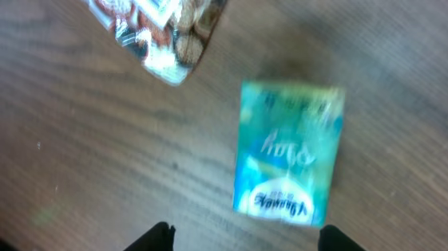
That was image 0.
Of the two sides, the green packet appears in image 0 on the right.
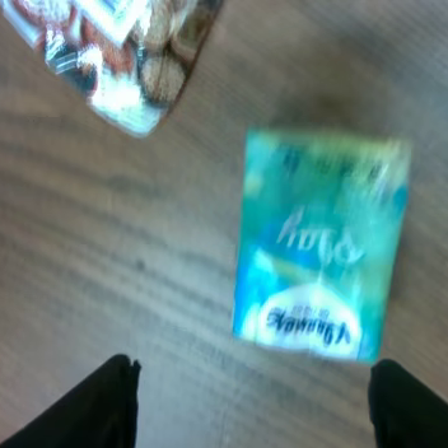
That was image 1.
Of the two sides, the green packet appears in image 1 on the right.
